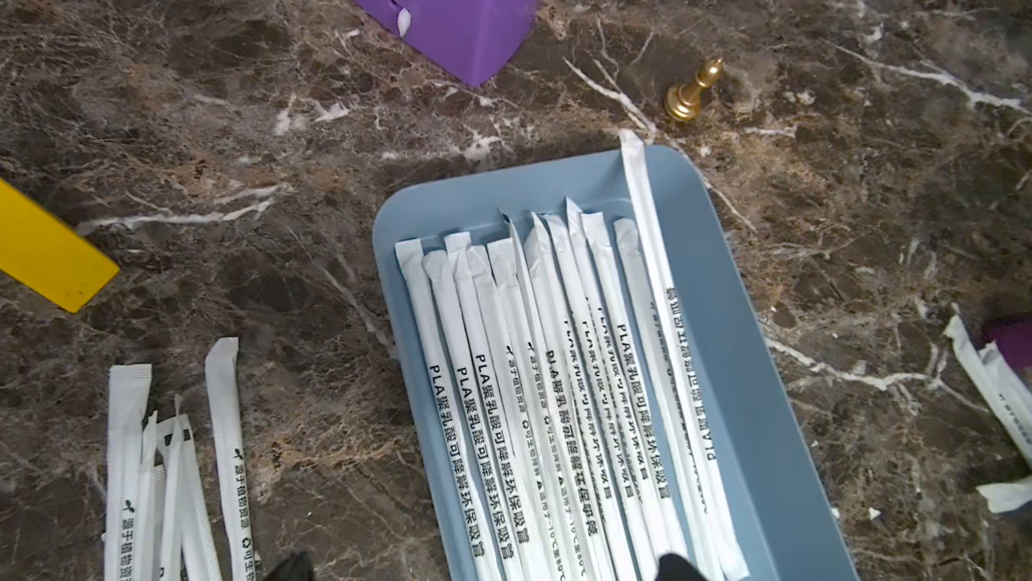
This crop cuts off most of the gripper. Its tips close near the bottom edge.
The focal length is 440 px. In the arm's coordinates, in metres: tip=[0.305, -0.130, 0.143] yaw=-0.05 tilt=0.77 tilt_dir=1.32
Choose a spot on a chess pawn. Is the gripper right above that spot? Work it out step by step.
Chess pawn: pixel (691, 90)
Where the gripper would land: (426, 510)
Offset right in the image ≈ 0.169 m
Offset up in the image ≈ 0.244 m
Image right, in the arm's axes = (cos(yaw), sin(yaw)) = (cos(-0.05), sin(-0.05)) = (0.999, -0.050)
Image up, in the arm's axes = (-sin(yaw), cos(yaw)) = (0.050, 0.999)
Move = offset right × image right + offset up × image up = 0.169 × (0.999, -0.050) + 0.244 × (0.050, 0.999) = (0.181, 0.235) m
Target = tip + move = (0.305, -0.130) + (0.181, 0.235) = (0.486, 0.105) m
Distance to move = √(0.181² + 0.235²) = 0.297 m
Lined up (within 0.02 m)? 0.297 ≥ 0.02, so no
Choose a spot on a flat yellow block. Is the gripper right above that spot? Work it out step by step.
Flat yellow block: pixel (20, 238)
Where the gripper would land: (426, 510)
Offset right in the image ≈ -0.184 m
Offset up in the image ≈ 0.112 m
Image right, in the arm's axes = (cos(yaw), sin(yaw)) = (cos(-0.05), sin(-0.05)) = (0.999, -0.050)
Image up, in the arm's axes = (-sin(yaw), cos(yaw)) = (0.050, 0.999)
Move = offset right × image right + offset up × image up = -0.184 × (0.999, -0.050) + 0.112 × (0.050, 0.999) = (-0.178, 0.121) m
Target = tip + move = (0.305, -0.130) + (-0.178, 0.121) = (0.127, -0.009) m
Distance to move = √((-0.178)² + 0.121²) = 0.215 m
Lined up (within 0.02 m)? 0.215 ≥ 0.02, so no
